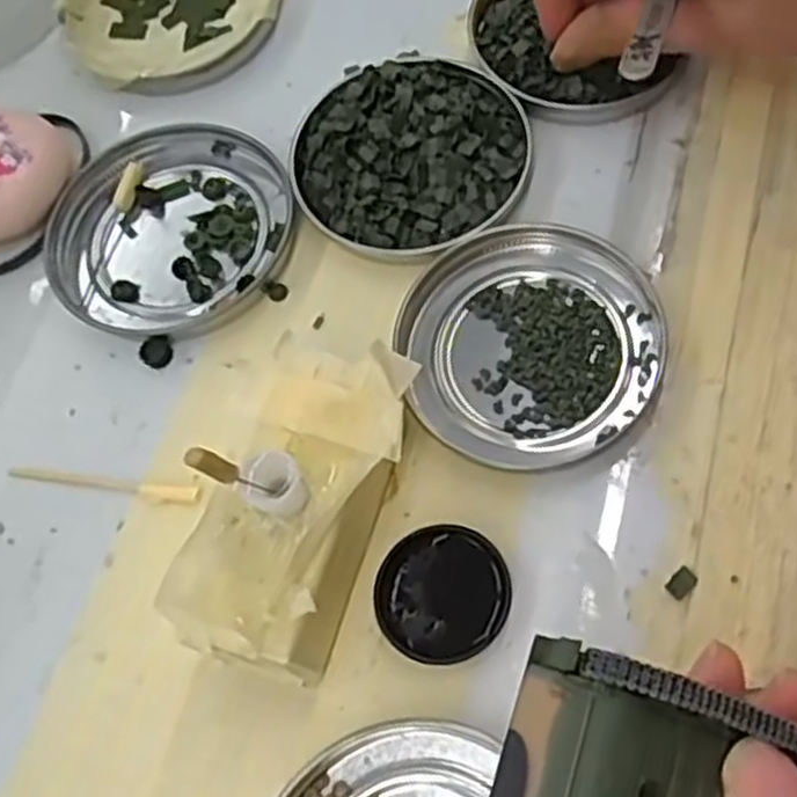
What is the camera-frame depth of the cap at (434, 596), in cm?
24.9
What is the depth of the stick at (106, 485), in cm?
27.0
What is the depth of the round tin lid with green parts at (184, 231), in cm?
30.5
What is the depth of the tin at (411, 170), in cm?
30.7
